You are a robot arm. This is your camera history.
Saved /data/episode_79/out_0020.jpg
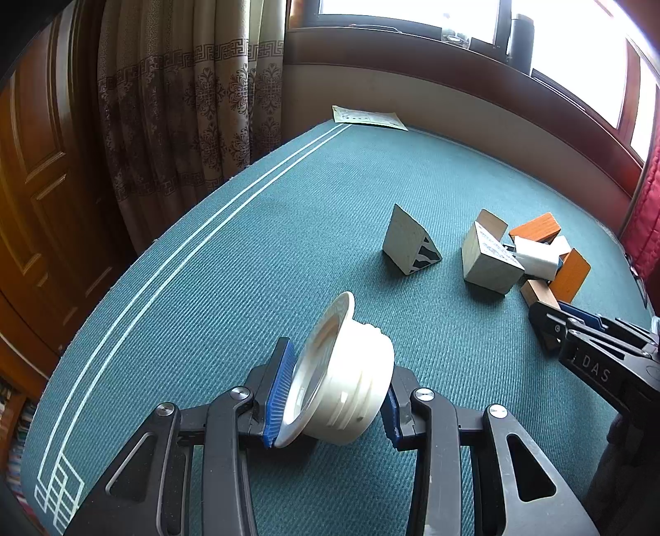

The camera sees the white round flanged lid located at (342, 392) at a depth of 7 centimetres.
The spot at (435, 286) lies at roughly 17 centimetres from the camera.
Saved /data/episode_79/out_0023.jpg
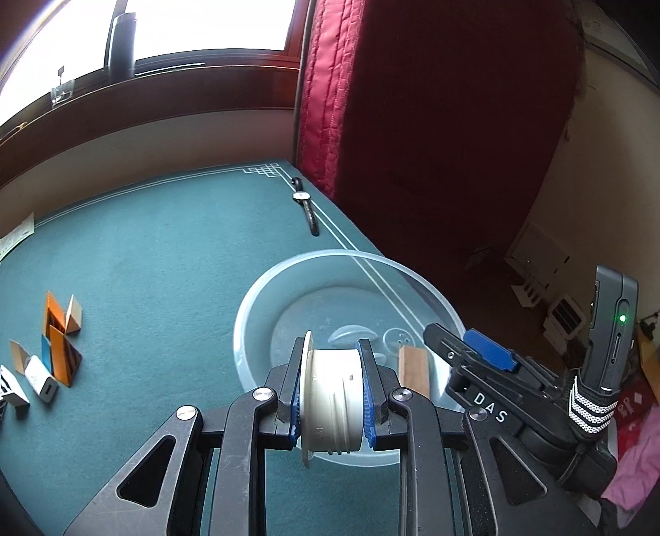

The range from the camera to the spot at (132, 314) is 21 centimetres.
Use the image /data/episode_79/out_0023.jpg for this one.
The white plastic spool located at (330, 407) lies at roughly 8 centimetres from the camera.
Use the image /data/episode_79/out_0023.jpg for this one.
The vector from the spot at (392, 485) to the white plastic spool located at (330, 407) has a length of 15 centimetres.
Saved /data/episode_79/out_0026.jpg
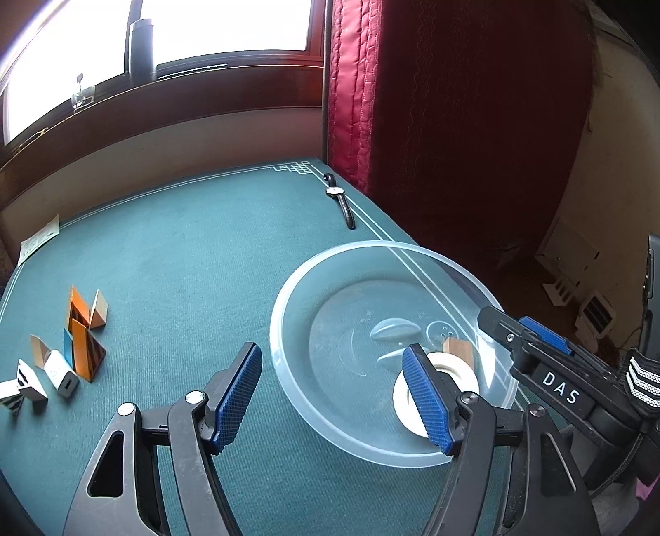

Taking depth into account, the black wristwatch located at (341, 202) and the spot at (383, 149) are 13 centimetres apart.
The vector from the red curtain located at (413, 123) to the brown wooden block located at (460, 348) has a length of 37 centimetres.
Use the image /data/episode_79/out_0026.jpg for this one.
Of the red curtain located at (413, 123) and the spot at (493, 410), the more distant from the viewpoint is the red curtain located at (413, 123).
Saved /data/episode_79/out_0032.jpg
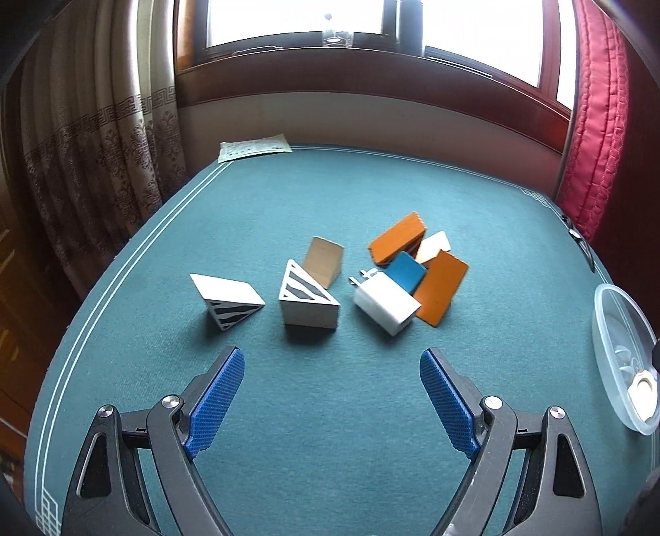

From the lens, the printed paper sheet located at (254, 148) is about 45 centimetres away.
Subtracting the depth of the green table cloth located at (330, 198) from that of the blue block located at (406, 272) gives -12 centimetres.
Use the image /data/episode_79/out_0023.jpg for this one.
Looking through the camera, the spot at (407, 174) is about 48 centimetres away.
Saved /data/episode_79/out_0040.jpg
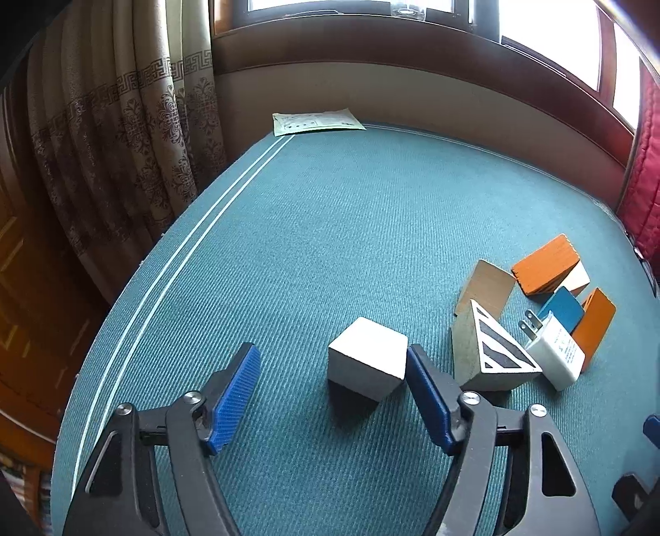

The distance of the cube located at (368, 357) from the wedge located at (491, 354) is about 6 centimetres.
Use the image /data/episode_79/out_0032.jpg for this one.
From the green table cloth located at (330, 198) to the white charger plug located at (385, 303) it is 19 centimetres.
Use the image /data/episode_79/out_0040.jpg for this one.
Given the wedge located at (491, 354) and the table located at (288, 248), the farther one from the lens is the table.
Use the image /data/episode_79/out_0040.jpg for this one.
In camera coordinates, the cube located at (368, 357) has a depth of 10 centimetres.
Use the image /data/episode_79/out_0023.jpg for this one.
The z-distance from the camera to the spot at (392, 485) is 15 centimetres.
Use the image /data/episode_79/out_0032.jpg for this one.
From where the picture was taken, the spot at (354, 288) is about 22 centimetres away.
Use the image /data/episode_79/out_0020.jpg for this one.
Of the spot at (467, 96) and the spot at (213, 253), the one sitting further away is the spot at (467, 96).
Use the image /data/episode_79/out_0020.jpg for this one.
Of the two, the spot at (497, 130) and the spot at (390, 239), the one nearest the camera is the spot at (390, 239).
